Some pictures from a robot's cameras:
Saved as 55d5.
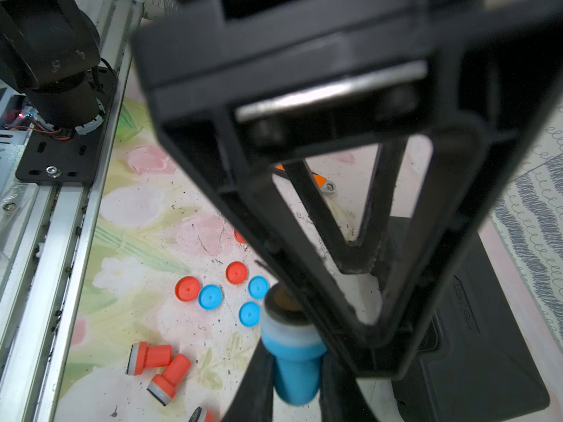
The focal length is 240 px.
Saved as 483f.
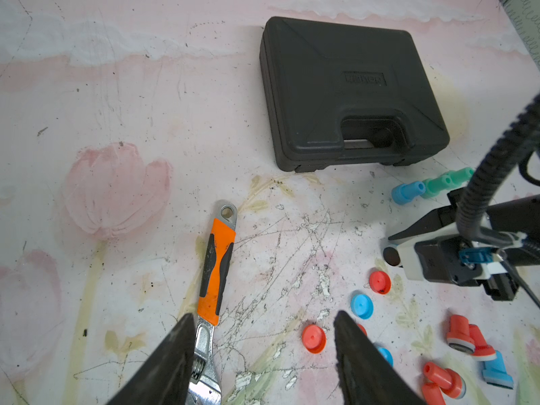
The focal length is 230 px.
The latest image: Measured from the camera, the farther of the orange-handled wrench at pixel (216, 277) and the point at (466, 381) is the point at (466, 381).
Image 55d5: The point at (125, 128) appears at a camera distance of 14 inches.
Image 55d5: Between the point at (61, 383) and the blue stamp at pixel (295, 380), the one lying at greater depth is the point at (61, 383).
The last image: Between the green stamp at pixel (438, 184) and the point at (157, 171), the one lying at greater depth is the green stamp at pixel (438, 184).
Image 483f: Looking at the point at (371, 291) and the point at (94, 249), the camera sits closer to the point at (94, 249).
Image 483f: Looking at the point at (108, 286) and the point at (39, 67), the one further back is the point at (39, 67).
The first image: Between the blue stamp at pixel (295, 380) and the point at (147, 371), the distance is 9 inches.
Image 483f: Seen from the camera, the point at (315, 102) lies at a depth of 11 inches.
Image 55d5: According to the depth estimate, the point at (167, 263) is 12 inches from the camera.
